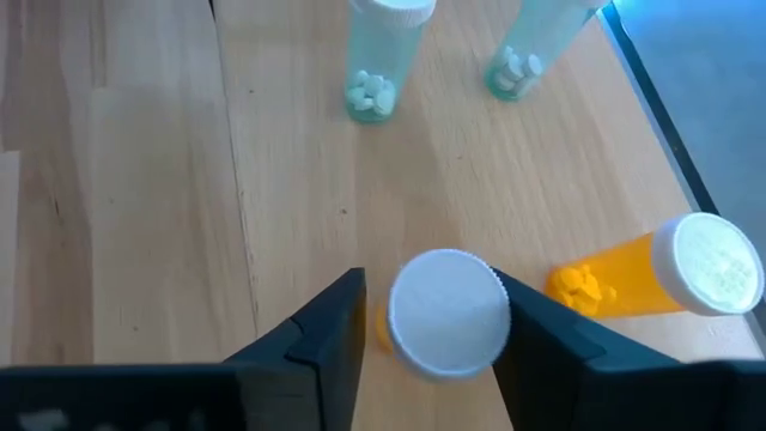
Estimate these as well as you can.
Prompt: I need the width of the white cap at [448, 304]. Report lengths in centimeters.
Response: 2.6 cm

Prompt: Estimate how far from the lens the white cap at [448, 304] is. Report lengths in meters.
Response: 0.080 m

